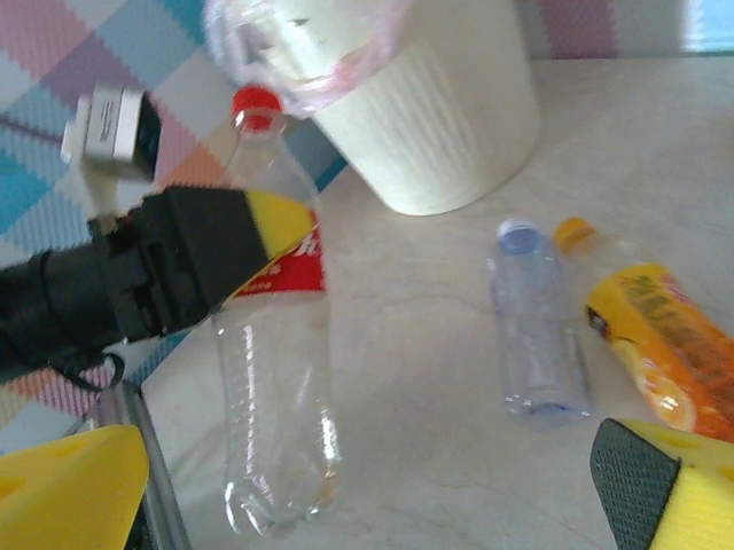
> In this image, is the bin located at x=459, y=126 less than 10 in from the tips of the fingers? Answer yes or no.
No.
